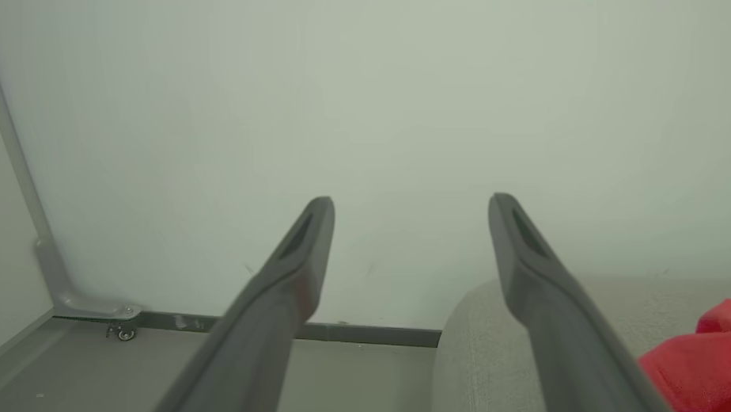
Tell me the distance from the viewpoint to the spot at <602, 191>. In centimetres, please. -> Around 69.8 cm.
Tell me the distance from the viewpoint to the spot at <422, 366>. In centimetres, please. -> Around 86.3 cm.
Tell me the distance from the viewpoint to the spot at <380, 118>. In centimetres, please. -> Around 72.5 cm.
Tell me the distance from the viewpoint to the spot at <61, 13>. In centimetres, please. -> Around 77.6 cm.
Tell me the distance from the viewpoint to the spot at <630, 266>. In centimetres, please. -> Around 74.0 cm.
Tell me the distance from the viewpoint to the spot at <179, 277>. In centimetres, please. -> Around 96.4 cm.
